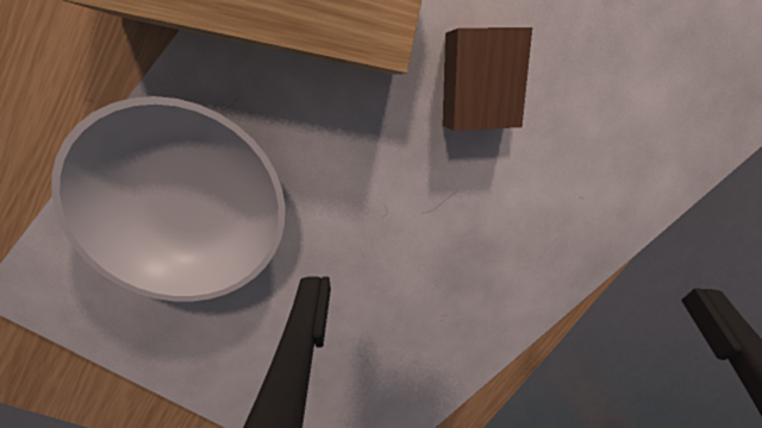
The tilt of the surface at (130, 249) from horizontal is 46°.
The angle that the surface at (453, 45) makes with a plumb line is 2°.
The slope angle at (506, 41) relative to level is 0°.
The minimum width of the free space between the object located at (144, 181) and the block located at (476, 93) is 8.4 cm.
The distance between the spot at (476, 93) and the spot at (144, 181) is 16.1 cm.
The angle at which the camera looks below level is 68°.
